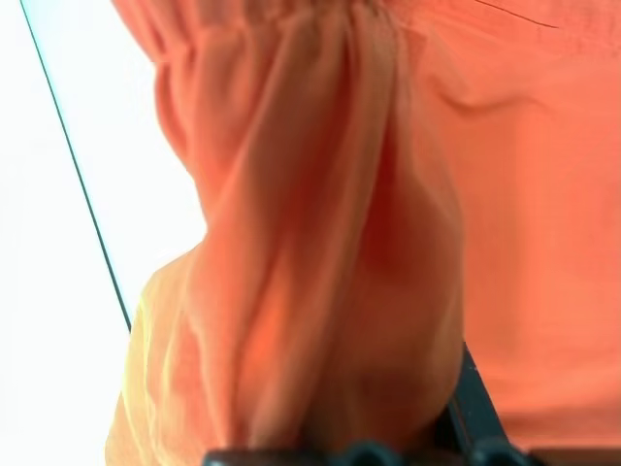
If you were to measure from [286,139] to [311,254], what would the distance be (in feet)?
0.080

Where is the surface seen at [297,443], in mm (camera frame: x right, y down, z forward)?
(-2, 35, 64)

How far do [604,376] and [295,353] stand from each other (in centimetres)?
15.1

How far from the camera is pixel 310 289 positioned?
7.2 centimetres

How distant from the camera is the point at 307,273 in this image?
0.074m

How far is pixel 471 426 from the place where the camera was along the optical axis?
0.064 meters

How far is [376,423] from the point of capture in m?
0.068

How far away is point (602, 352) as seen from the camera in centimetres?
15.3

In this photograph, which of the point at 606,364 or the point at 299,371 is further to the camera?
the point at 606,364

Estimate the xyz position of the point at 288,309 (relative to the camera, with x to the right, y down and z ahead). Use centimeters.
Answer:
(-0.4, 1.4, 7.1)

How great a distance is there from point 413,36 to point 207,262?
0.138m

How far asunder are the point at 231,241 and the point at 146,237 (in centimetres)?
22.9

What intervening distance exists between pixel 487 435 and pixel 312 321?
0.034 metres

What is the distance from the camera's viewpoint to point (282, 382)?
2.62 inches

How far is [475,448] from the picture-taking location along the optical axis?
0.061 metres

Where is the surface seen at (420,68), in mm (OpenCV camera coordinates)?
(45, -66, 155)

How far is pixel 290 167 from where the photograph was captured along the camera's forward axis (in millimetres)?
79

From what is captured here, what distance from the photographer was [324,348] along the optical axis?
0.226 ft

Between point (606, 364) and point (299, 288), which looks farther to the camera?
point (606, 364)
